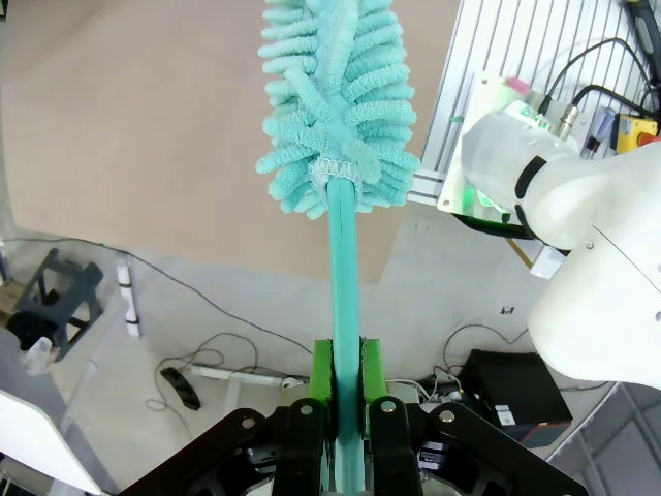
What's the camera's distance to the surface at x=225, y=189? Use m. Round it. Around 0.44 m.
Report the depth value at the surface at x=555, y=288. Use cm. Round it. It's about 31 cm away.
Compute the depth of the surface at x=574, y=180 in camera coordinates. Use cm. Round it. Its depth is about 33 cm.
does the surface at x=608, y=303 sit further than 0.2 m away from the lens yes
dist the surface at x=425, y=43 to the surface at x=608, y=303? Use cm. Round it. 32 cm
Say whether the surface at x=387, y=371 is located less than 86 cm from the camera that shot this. no
